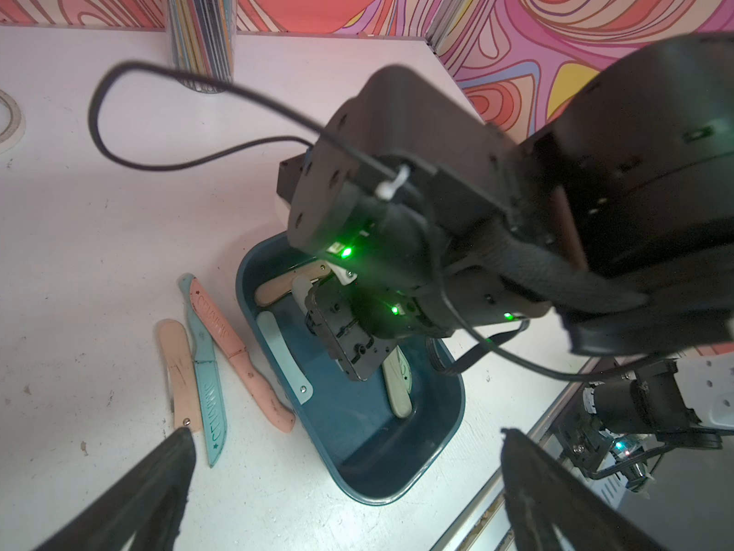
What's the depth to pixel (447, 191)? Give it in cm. approximately 9.5 centimeters
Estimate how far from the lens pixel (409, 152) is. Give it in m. approximately 0.086 meters
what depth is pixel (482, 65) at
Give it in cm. approximately 73.5 centimeters
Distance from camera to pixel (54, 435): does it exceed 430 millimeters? no
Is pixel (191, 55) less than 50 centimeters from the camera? yes
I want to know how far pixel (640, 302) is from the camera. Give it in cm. approximately 10.2 centimeters
